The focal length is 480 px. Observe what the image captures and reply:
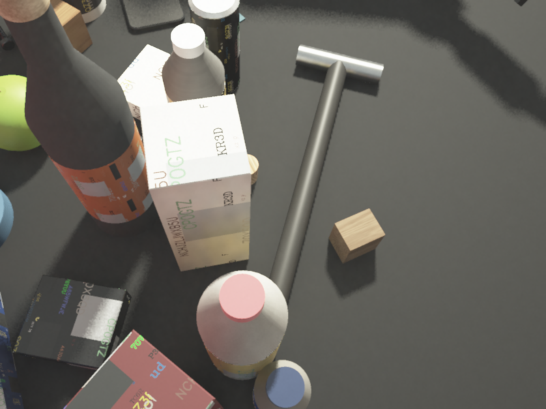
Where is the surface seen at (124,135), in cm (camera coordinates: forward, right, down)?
(38.9, -11.9, -5.5)

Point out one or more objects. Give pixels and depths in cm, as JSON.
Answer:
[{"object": "can", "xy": [220, 34], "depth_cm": 51.8}, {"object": "box", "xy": [199, 178], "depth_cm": 34.7}, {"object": "bottle", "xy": [241, 325], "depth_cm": 33.2}, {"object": "hammer", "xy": [315, 153], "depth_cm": 55.7}]

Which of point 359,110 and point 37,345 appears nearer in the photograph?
point 37,345

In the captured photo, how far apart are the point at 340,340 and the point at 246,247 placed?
0.135 meters

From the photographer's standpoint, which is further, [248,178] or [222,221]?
[222,221]

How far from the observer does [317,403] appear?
467 mm

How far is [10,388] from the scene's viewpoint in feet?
1.437

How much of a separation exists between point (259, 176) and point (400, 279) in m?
0.197

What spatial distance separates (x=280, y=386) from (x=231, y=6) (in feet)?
1.216

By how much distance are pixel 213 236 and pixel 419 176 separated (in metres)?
0.274

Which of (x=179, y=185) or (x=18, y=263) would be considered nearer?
(x=179, y=185)

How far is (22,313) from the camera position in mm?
488

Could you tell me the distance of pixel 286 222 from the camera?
524 mm

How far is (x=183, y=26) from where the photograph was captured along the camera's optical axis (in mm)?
445

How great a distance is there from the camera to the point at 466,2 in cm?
71.2

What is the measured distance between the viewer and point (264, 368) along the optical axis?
408 mm

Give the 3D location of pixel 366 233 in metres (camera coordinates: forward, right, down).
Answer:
(0.500, 0.096, 0.030)

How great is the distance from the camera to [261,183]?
565mm
